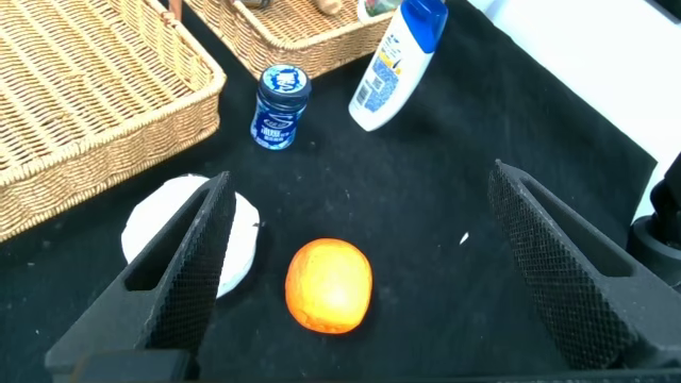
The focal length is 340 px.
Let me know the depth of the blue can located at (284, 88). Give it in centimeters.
31.9 cm
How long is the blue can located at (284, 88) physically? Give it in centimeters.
8.8 cm
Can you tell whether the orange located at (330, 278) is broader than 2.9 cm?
yes
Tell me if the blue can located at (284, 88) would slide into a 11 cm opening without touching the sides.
yes
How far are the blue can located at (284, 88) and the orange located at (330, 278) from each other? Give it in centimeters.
17.7 cm
